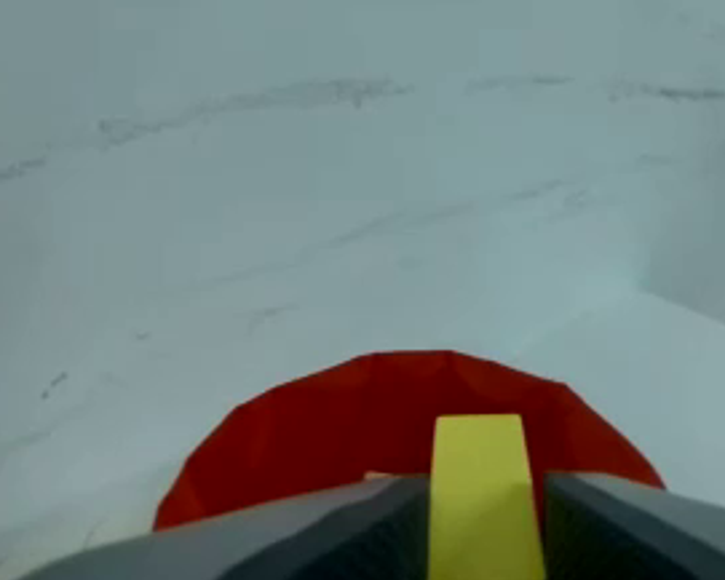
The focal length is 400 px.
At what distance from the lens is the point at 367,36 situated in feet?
0.840

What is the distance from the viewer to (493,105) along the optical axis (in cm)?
31.6

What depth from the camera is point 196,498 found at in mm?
141

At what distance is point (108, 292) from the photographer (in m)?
0.250

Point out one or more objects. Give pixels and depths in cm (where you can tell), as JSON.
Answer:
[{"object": "red container", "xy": [295, 439], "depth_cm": 18.3}, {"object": "yellow block", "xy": [480, 514]}]

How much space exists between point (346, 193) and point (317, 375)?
15.2cm

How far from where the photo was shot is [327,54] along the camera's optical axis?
252 mm

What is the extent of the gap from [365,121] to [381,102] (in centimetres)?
1.8

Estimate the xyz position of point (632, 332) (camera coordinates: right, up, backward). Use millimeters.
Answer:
(344, -58, -440)

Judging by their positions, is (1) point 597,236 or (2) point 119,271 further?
(1) point 597,236

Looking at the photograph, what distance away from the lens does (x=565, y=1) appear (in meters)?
0.302

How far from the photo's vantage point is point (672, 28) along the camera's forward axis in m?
0.373

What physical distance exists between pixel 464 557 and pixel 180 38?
0.920 feet

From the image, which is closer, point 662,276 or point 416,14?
point 416,14

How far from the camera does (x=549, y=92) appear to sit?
334 millimetres

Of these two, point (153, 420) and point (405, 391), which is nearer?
point (405, 391)

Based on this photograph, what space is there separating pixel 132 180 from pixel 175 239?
0.143ft

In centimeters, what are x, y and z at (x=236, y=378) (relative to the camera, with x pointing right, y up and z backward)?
(-9.5, -6.5, -30.8)
